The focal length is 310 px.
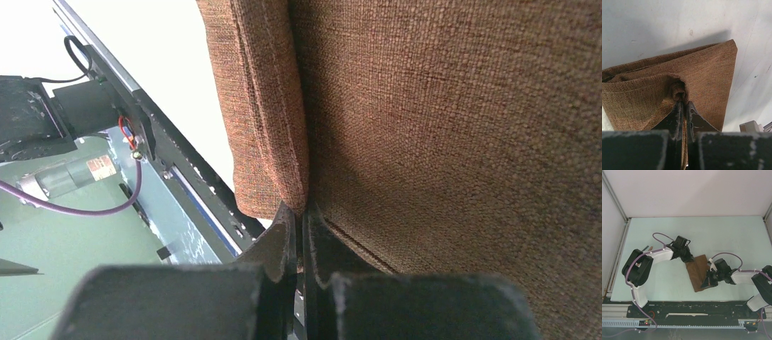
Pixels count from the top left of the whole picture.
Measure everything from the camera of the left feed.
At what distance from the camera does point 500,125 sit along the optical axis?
0.071 meters

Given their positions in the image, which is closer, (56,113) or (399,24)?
(399,24)

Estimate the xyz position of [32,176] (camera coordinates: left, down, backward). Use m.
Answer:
(0.587, 0.016, -0.669)

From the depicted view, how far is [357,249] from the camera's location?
13.5 cm

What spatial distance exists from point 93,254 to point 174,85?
131.5 cm

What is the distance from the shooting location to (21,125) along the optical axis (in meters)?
0.319

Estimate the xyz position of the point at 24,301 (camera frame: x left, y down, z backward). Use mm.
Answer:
(1052, 503, -1166)

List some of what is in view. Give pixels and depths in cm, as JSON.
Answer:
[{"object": "folded layers", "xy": [427, 105], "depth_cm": 8.2}]

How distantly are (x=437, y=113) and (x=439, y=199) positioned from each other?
0.027 metres

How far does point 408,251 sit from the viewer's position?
0.112 metres

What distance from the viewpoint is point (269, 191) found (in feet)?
0.470

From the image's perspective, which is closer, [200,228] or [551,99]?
[551,99]

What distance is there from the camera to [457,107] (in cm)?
7.6

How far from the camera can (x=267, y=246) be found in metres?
0.089

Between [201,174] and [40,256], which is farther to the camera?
[40,256]

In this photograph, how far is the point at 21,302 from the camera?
45.75 inches

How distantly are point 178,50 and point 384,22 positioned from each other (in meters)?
0.172

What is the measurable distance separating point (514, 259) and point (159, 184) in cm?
45.6
